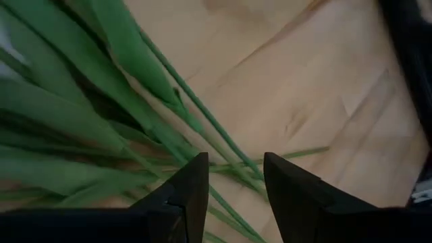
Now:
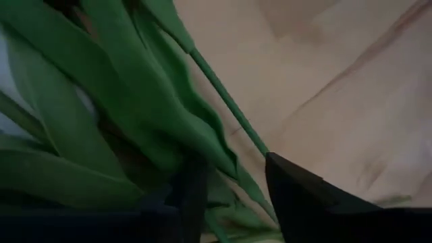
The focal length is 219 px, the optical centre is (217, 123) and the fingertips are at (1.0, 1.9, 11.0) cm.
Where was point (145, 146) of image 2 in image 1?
[97, 77]
